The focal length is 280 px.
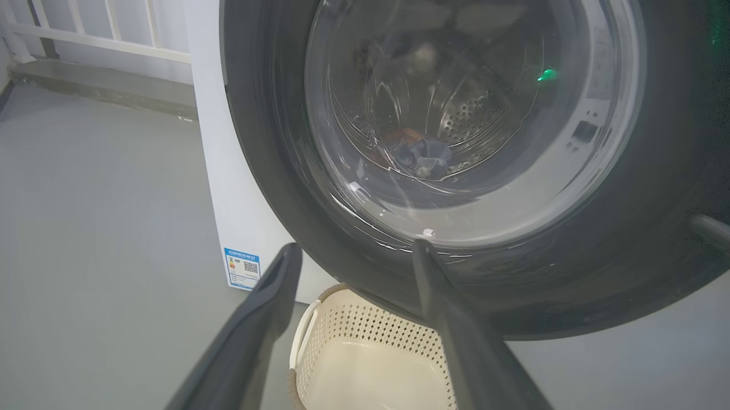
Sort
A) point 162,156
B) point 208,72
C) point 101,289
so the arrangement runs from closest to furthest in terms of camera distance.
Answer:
point 208,72 < point 101,289 < point 162,156

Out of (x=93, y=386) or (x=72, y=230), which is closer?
(x=93, y=386)

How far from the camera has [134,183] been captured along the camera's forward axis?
737 mm

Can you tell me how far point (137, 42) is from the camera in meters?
0.968

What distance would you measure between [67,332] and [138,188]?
15.60 inches

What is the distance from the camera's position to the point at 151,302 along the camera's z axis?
519mm

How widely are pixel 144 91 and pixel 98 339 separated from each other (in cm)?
92.8

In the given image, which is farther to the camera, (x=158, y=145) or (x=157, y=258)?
(x=158, y=145)

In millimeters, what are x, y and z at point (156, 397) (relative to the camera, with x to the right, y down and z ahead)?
(-310, 294, 395)

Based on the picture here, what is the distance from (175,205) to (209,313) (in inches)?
13.41

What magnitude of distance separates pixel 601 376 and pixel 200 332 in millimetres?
800

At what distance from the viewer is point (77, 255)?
0.563m

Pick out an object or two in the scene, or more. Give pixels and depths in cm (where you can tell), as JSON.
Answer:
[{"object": "clothes", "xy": [419, 157]}, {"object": "small blue label", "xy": [244, 267], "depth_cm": 51.7}, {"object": "basket", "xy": [370, 341], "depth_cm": 52.9}, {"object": "door", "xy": [456, 126]}]

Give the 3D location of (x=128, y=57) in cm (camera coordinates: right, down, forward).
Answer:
(-92.2, -55.8, 103.1)

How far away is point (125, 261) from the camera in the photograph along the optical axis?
57.7 centimetres

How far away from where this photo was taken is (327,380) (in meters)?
0.478

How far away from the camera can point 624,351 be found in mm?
614

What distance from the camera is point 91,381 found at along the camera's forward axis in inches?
15.40
